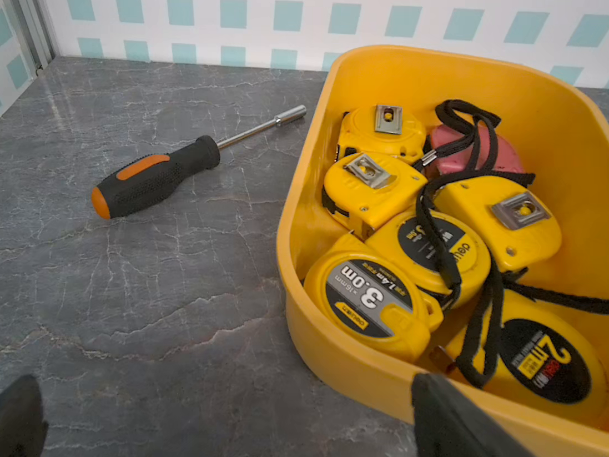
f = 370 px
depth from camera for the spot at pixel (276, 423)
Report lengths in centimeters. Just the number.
18.4
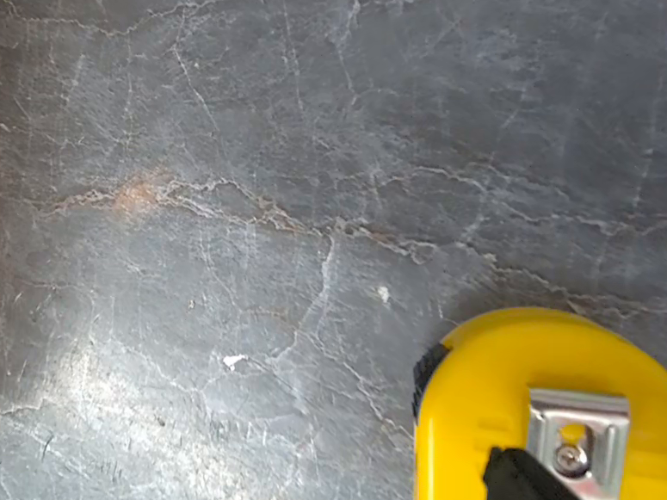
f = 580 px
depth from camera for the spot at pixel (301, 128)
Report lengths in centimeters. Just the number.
16.8
